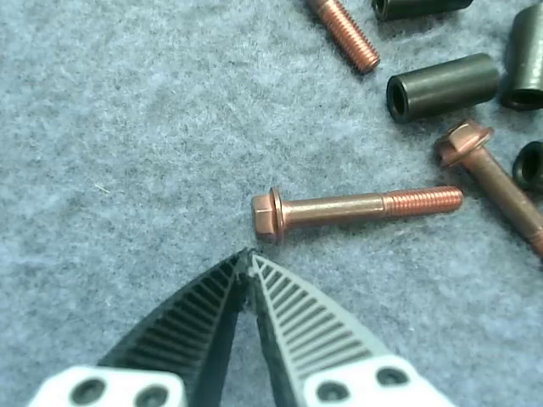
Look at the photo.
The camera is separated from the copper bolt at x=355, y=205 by 13.3cm.
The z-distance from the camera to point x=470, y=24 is 14.9cm.
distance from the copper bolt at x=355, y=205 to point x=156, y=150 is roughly 7.7cm
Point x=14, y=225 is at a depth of 14.2cm.
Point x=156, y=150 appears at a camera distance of 14.4cm.
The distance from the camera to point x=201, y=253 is 14.0cm.
